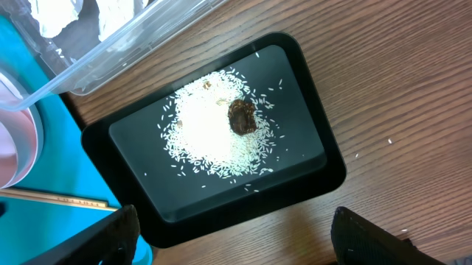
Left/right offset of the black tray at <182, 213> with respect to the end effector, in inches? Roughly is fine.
3 in to the left.
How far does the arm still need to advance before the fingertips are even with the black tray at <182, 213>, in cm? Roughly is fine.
19 cm.
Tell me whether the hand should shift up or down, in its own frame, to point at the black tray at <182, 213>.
Down.
